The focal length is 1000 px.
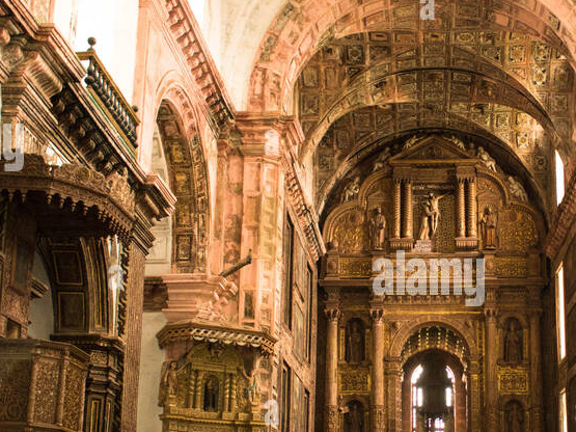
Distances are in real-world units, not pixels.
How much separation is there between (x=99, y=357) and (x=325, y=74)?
55.3 ft

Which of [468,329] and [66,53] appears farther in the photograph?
[468,329]

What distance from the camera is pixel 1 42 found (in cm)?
1205

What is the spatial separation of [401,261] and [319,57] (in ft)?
26.4

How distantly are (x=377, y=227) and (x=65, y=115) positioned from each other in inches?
858

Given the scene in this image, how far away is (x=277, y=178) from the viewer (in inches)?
934

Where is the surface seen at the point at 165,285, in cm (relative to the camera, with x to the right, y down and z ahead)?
(-252, 146, 2143)

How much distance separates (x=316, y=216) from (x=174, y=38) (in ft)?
47.4

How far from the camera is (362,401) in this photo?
3313 centimetres

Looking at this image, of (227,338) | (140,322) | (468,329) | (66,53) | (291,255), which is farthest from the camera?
(468,329)

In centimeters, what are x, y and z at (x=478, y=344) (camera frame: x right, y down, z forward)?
(637, 427, 3304)

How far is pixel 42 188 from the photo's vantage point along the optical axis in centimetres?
1143

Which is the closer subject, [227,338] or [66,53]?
[66,53]

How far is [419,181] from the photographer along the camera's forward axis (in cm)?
3467

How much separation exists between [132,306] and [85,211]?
3.87m

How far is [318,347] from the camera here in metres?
33.8

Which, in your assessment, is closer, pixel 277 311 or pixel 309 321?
pixel 277 311

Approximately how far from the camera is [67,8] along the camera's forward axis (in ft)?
46.3

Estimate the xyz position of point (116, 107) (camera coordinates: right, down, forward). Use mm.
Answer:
(-2418, -1524, 15202)

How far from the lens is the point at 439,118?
33777 mm

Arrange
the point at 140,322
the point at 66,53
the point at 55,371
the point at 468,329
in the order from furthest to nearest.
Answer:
the point at 468,329 → the point at 140,322 → the point at 66,53 → the point at 55,371

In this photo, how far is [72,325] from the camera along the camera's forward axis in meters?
14.5

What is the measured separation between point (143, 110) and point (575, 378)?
16038 millimetres
